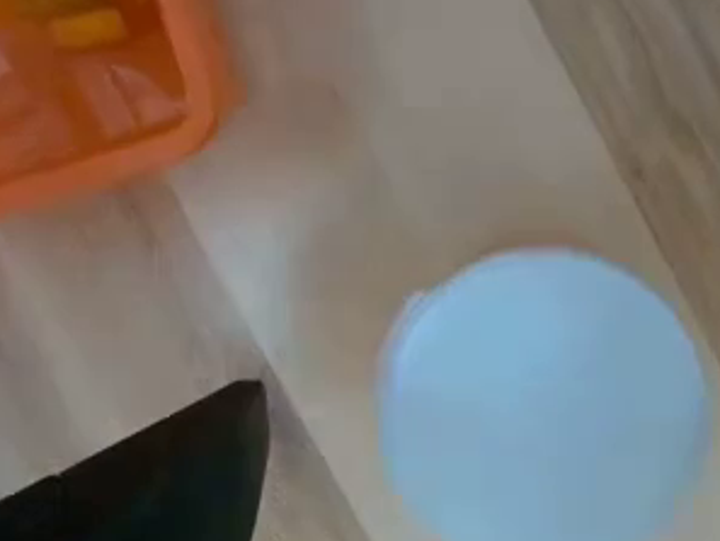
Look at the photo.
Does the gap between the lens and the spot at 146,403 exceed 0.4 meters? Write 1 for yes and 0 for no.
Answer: 0
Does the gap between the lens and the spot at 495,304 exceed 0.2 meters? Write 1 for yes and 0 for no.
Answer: 0
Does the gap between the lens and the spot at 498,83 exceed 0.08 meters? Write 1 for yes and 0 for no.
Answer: 1
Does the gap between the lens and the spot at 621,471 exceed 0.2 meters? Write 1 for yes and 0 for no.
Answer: 0
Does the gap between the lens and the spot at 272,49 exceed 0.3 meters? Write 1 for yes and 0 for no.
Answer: 0
